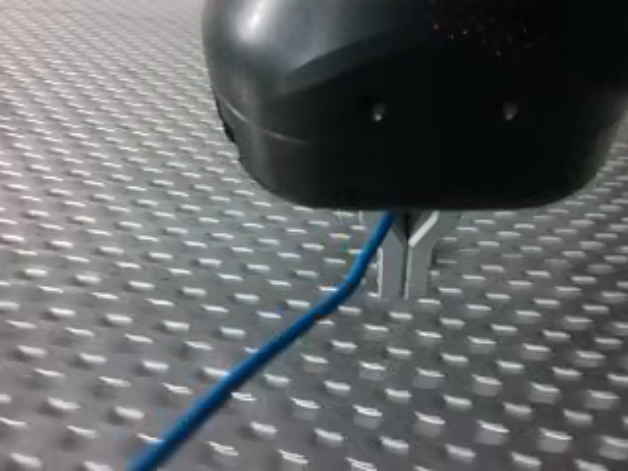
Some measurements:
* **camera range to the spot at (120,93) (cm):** 40
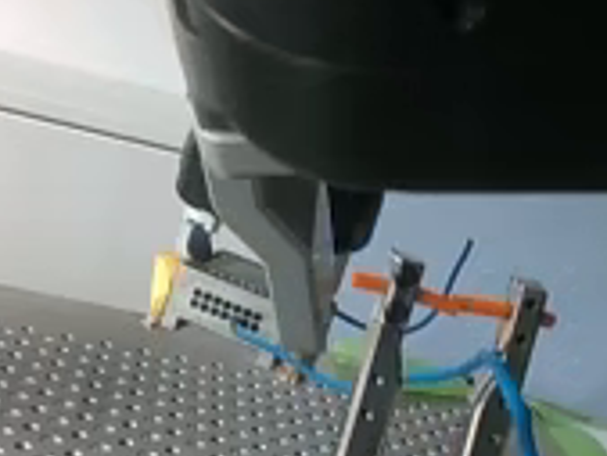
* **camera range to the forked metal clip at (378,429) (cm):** 20
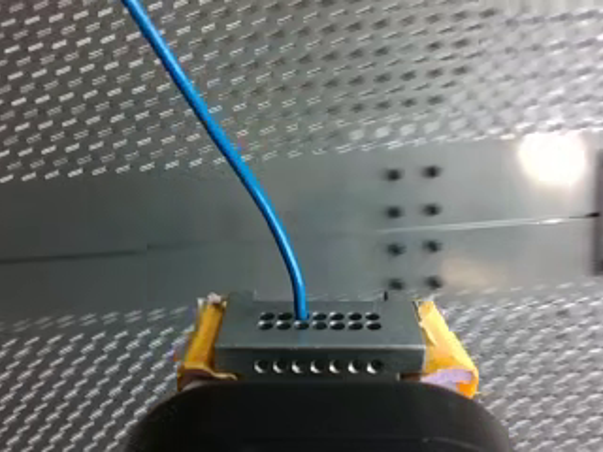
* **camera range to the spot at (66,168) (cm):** 47
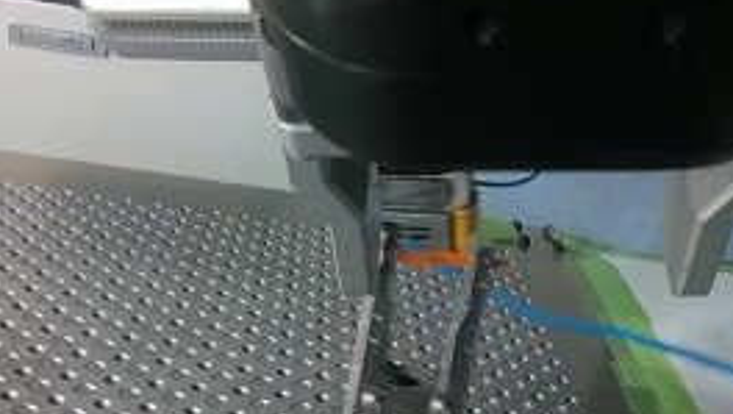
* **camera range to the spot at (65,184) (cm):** 64
